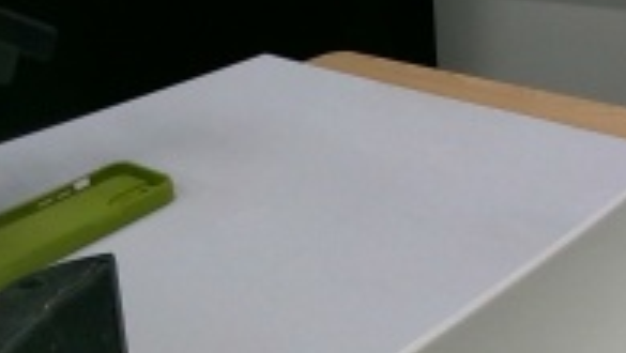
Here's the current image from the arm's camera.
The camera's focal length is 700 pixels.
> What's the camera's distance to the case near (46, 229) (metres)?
around 0.472 m
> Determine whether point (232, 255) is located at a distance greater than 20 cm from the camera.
yes
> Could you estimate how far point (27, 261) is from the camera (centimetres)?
around 42.9 cm
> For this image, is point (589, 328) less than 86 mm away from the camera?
no
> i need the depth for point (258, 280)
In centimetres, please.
around 37.5 cm
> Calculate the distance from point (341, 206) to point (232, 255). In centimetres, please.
around 7.5 cm
